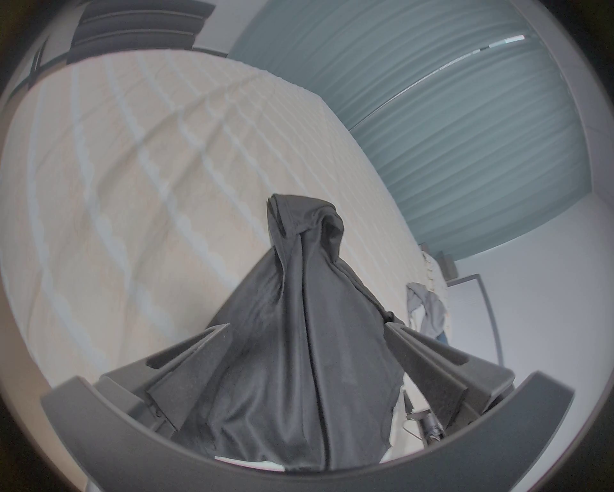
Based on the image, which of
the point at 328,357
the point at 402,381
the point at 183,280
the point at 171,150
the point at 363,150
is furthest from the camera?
the point at 363,150

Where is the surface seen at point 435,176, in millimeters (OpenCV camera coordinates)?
(1095, -581, 1117)

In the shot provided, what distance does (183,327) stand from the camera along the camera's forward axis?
117 millimetres

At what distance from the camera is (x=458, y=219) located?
120.2 centimetres

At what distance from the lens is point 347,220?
405 mm

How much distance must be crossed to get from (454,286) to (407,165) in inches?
46.67

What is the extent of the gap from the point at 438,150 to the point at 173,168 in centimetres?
162.9

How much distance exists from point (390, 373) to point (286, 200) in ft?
1.48

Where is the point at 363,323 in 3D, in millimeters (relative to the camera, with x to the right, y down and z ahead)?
(111, 150, 296)

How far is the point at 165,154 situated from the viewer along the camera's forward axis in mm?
148

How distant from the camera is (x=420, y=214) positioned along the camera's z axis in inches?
53.28

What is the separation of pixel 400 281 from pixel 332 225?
1.514ft

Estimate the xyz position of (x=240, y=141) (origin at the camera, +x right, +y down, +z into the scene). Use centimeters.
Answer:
(-11.3, -17.9, 24.4)

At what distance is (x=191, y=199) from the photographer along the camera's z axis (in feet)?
0.53

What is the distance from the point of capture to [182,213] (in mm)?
150

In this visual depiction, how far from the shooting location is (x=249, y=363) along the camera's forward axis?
0.14m

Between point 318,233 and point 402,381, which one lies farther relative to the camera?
point 402,381

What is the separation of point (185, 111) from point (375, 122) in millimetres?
1418

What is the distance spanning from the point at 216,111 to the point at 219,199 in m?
0.20

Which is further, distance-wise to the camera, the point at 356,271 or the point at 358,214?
the point at 358,214

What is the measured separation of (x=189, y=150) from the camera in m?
0.17

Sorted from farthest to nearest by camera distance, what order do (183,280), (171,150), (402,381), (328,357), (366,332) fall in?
(402,381)
(366,332)
(328,357)
(171,150)
(183,280)
